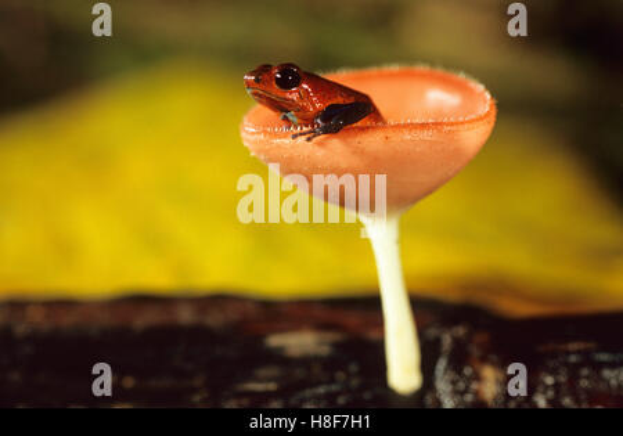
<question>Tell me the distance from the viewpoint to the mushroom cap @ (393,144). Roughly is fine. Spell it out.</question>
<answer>thirteen centimetres</answer>
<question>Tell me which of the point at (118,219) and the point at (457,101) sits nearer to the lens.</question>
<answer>the point at (457,101)</answer>
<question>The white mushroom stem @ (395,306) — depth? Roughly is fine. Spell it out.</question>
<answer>fifteen centimetres</answer>
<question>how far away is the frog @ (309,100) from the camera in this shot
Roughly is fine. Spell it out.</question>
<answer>thirteen centimetres</answer>
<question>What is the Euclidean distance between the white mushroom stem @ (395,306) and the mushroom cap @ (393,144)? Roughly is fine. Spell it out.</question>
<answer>three centimetres</answer>
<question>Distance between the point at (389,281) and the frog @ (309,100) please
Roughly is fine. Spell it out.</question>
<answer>three centimetres</answer>
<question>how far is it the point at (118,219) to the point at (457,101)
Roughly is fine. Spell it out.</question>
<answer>seven centimetres</answer>
